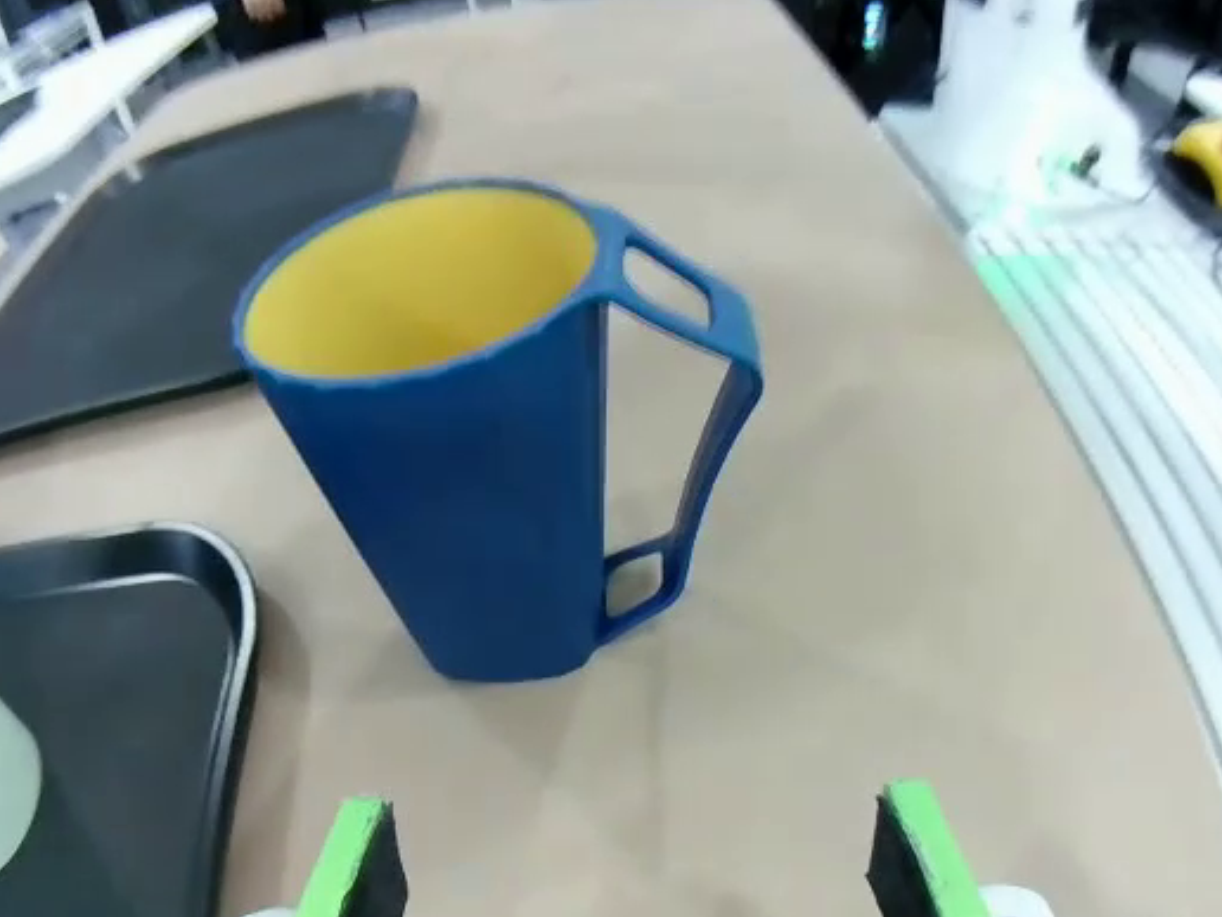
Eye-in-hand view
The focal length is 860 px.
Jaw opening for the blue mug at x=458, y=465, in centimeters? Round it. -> 10
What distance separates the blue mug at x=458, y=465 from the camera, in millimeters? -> 161
